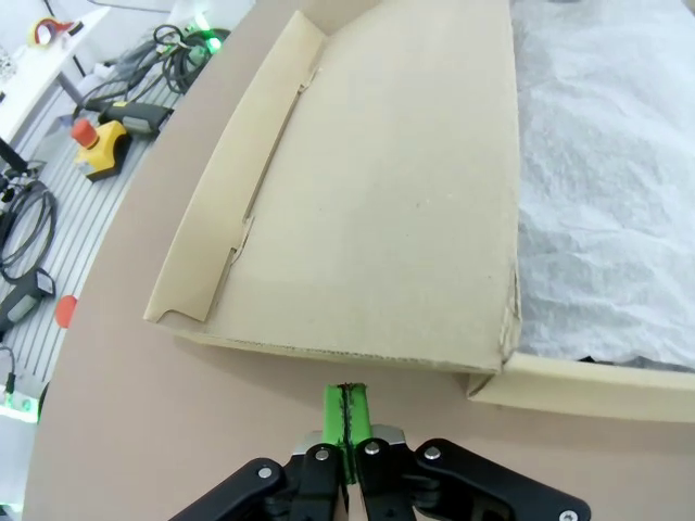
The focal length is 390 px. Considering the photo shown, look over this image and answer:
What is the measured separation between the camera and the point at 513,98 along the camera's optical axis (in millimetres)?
145

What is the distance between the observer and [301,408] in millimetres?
230

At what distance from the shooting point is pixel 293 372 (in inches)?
9.50

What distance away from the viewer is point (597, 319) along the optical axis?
0.405ft

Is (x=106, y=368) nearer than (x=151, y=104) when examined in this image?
Yes

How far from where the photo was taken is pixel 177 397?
25.0 cm

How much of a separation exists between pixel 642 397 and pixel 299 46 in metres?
0.383

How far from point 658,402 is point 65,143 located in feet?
3.200

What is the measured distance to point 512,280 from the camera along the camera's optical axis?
0.117 metres

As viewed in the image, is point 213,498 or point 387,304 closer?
point 213,498

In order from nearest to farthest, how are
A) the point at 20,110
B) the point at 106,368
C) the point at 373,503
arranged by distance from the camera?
the point at 373,503, the point at 106,368, the point at 20,110

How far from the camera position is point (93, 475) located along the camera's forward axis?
0.236m

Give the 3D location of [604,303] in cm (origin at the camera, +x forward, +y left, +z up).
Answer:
(12.5, -9.5, -1.3)

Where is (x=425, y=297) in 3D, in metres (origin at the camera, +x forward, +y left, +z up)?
(0.137, -0.028, -0.010)

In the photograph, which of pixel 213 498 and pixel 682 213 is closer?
pixel 213 498

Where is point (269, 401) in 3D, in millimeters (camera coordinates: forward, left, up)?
(237, 48, -83)

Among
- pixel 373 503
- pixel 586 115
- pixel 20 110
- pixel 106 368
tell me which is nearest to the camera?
pixel 373 503

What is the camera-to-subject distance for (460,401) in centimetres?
21.4

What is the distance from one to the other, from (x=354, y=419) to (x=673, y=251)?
14.4cm

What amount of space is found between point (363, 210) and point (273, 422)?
0.462ft

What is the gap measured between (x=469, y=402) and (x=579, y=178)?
0.136 metres

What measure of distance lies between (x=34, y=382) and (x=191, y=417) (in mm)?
401

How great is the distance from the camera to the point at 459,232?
0.138 metres
